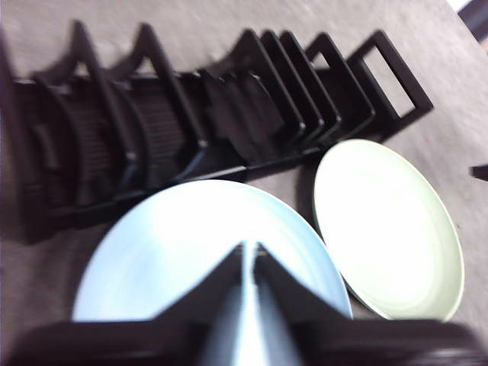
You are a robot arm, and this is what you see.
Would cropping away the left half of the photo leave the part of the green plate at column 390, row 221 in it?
yes
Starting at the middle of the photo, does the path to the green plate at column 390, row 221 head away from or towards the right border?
towards
